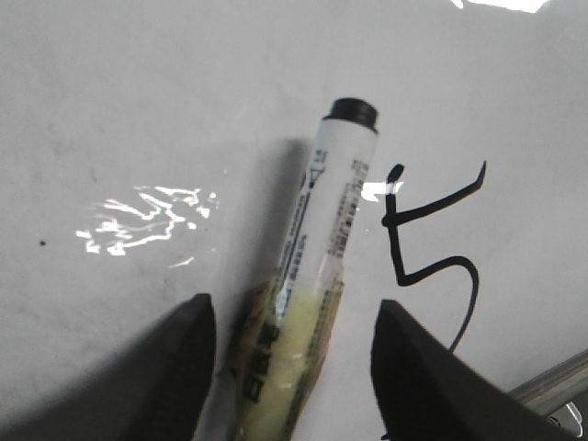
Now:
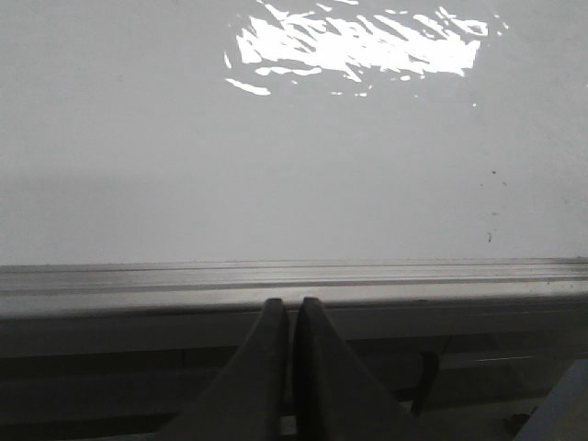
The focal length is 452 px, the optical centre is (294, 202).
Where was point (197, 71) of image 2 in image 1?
out of view
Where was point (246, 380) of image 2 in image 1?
on the gripper
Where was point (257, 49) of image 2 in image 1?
out of view
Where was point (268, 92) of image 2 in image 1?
out of view
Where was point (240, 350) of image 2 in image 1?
on the gripper
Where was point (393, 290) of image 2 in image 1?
out of view
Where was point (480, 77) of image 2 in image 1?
out of view
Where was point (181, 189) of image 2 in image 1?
out of view
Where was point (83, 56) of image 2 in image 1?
out of view
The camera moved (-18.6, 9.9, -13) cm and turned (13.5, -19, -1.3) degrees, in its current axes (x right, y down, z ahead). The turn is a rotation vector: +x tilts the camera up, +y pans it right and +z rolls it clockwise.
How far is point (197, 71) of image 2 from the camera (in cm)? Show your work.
Match in image 1: out of view, so can't triangulate
Depth by eye ≈ 19.5 cm
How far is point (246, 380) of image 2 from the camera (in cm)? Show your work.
Match in image 1: it moves with the camera, so can't triangulate
Depth by eye ≈ 7.6 cm
